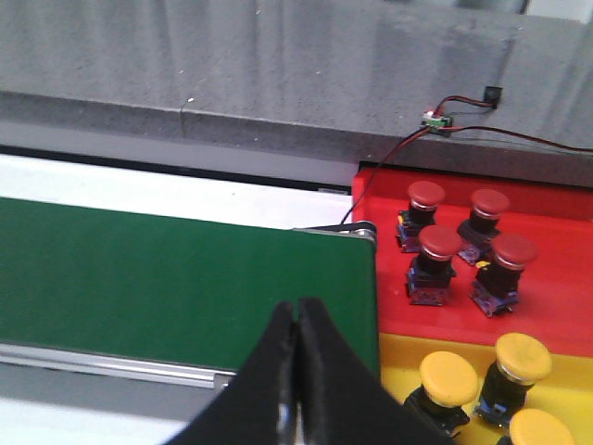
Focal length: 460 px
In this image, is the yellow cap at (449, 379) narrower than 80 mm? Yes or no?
yes
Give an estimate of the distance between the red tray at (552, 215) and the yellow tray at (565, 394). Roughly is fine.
~258 mm
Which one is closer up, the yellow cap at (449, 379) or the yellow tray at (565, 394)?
the yellow cap
